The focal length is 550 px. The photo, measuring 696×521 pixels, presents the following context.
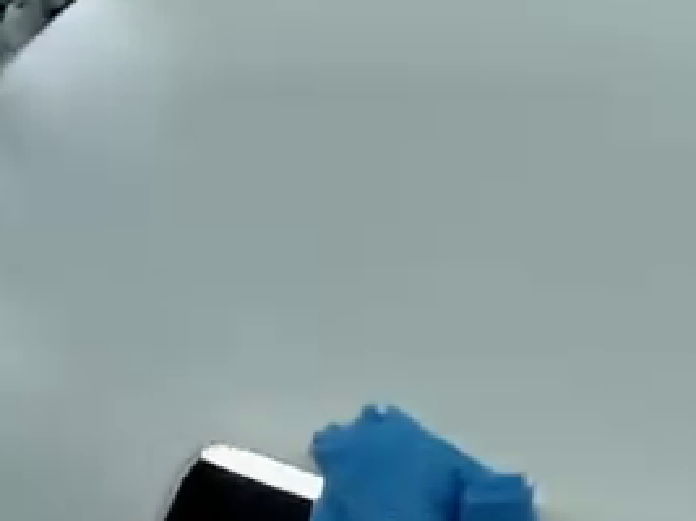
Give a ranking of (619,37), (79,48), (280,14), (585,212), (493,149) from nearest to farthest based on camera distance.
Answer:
(585,212), (493,149), (619,37), (280,14), (79,48)

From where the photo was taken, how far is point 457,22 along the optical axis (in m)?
0.275

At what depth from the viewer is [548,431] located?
13.7cm

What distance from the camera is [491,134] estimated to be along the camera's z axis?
213 mm

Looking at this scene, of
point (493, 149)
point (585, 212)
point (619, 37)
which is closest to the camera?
point (585, 212)

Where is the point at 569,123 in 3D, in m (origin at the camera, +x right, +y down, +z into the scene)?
(0.088, -0.057, 0.205)

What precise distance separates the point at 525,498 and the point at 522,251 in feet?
0.295

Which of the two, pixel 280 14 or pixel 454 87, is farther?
pixel 280 14

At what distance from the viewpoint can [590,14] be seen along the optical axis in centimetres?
25.2

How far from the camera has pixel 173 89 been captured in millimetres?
321

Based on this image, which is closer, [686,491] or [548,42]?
[686,491]

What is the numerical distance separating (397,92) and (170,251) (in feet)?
0.406

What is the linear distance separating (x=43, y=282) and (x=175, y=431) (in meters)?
0.131

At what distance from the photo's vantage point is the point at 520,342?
0.156 metres

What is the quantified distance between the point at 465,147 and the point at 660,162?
7.7cm

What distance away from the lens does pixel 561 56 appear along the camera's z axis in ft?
0.770

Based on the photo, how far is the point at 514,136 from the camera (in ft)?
0.685

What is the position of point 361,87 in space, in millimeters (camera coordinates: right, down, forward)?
(5, -84, 258)

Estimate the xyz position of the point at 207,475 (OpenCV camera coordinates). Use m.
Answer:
(-0.044, 0.064, 0.154)

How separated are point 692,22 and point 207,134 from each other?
262 mm

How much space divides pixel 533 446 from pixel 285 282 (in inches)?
4.06

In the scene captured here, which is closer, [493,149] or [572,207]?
[572,207]

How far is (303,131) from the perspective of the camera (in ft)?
0.816
